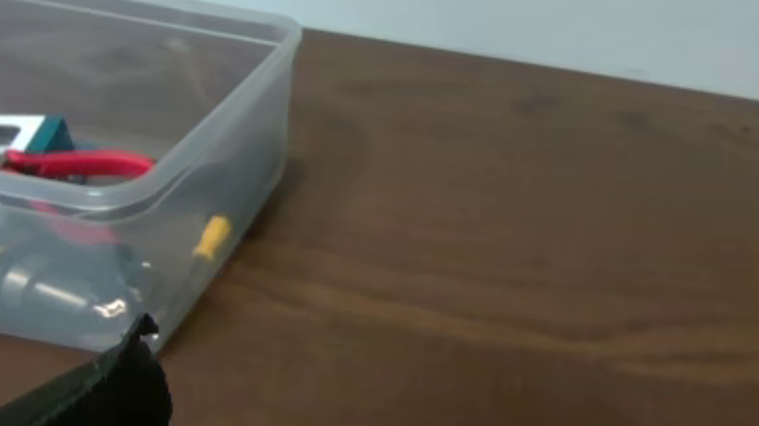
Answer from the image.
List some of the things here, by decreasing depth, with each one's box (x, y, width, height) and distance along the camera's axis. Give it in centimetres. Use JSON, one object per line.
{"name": "red handled pliers", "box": [2, 150, 150, 29], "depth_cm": 35.3}
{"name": "yellow plastic object", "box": [193, 216, 39, 45], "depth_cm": 32.4}

